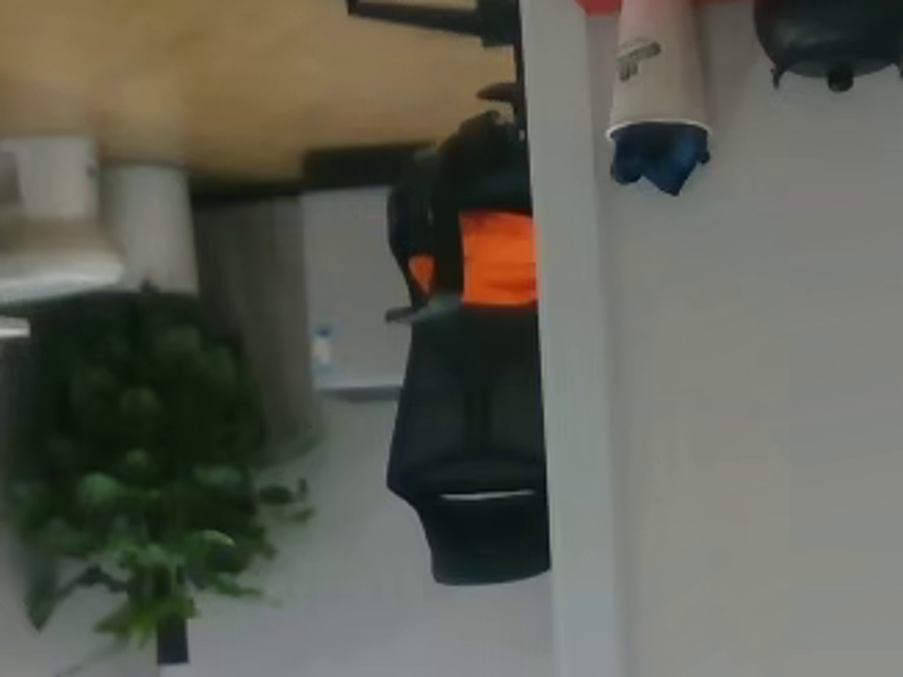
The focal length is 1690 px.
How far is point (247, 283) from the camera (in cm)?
529.3
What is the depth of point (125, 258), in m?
5.031
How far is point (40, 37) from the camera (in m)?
3.794
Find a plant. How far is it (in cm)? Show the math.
Pixel: (144, 496)
Endpoints: (0, 499), (265, 434)
Size in pixels = sqrt((265 - 0)**2 + (499 - 434)**2) = 273 px
Actual size ~ 79.2 cm
Distance = focal length * actual size / size in pixels = 1690 * 79.2 / 273 = 490.3 cm
